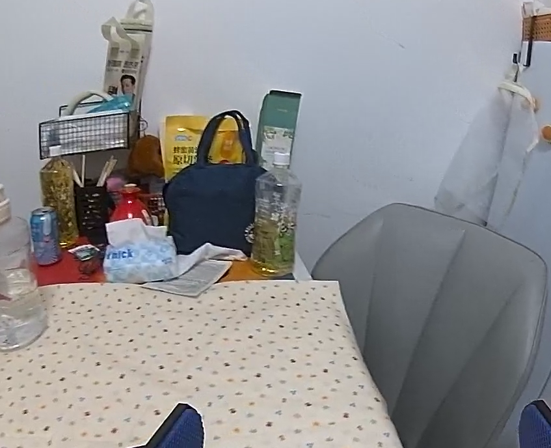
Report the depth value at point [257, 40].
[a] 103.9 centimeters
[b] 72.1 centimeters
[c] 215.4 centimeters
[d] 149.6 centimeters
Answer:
a
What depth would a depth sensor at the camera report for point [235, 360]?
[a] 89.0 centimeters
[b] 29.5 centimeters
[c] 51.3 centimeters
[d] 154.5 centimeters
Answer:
c
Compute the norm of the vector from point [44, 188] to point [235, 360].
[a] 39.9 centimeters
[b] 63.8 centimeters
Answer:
b
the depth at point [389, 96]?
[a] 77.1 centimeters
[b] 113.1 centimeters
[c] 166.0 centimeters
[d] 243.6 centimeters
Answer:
b
